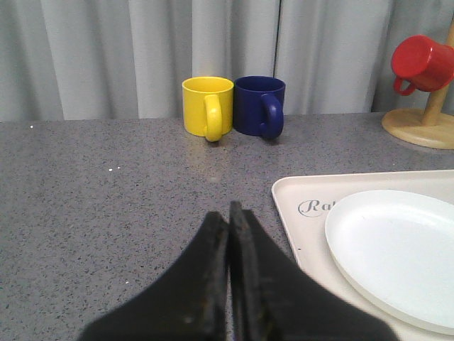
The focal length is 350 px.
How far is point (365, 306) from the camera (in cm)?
30.7
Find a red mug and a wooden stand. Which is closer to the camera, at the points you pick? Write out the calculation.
Red mug: at (421, 62), depth ≈ 50.7 cm
Wooden stand: at (428, 127), depth ≈ 61.2 cm
Compare the depths: 50.7 < 61.2
Answer: red mug
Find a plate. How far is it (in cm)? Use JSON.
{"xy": [390, 238], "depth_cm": 38.0}
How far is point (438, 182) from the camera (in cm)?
48.0
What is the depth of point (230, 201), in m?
0.437
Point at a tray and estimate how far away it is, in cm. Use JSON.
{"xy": [305, 199], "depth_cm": 44.2}
